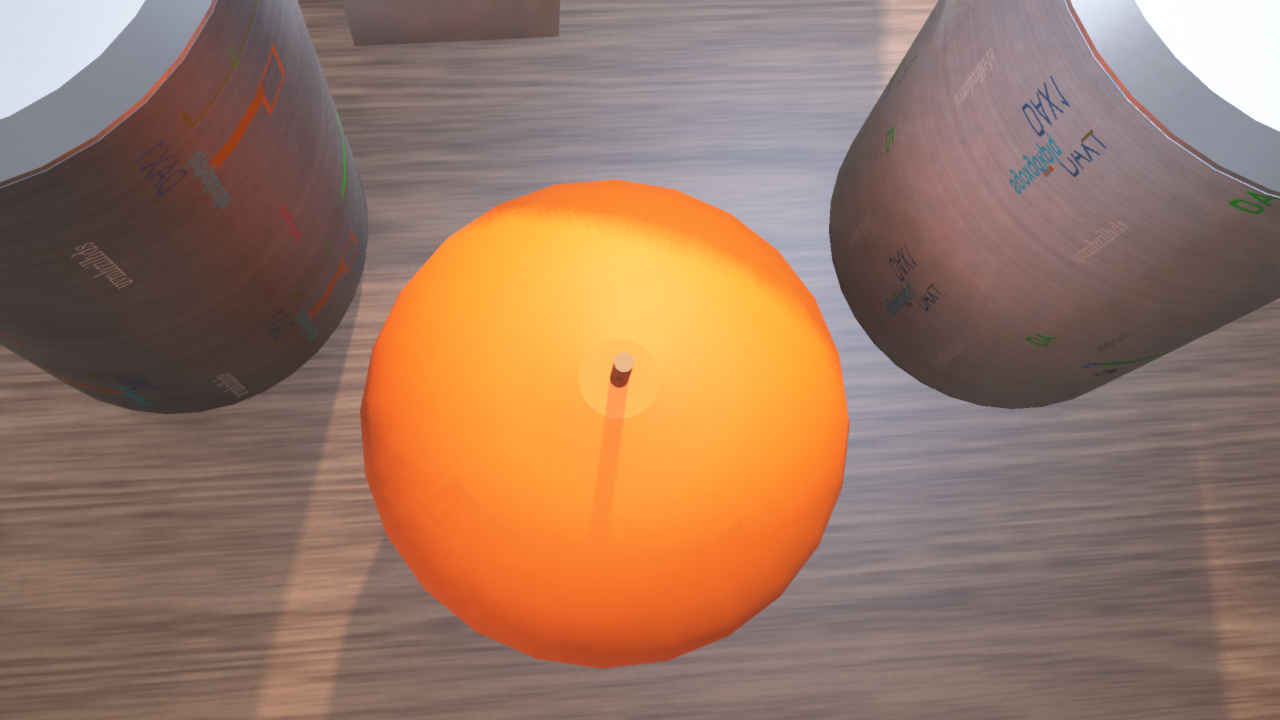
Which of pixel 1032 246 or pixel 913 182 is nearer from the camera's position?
pixel 1032 246

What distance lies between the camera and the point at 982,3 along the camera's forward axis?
17.1 cm

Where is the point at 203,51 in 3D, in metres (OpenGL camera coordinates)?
(-0.045, 0.031, -0.143)

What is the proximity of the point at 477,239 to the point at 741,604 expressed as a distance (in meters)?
0.064

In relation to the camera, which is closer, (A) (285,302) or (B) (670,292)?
(B) (670,292)

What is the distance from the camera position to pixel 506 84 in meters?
0.266

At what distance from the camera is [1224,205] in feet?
0.495

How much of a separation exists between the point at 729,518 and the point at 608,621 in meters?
0.022

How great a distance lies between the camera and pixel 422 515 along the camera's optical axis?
193 millimetres

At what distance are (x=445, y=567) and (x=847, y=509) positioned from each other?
0.285 ft

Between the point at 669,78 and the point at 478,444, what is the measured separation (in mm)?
109

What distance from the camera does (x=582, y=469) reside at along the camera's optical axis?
0.184 m

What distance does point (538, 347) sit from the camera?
18.6 cm

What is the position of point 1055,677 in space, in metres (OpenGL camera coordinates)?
(0.074, -0.057, -0.250)

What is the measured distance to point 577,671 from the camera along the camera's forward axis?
0.800 feet

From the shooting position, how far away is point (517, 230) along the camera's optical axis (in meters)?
0.198

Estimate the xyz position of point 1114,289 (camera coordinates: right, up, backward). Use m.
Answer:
(0.062, 0.009, -0.182)

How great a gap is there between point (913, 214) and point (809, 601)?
0.076 m

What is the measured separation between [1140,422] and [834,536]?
0.204 feet

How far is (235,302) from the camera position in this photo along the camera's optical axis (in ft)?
0.652
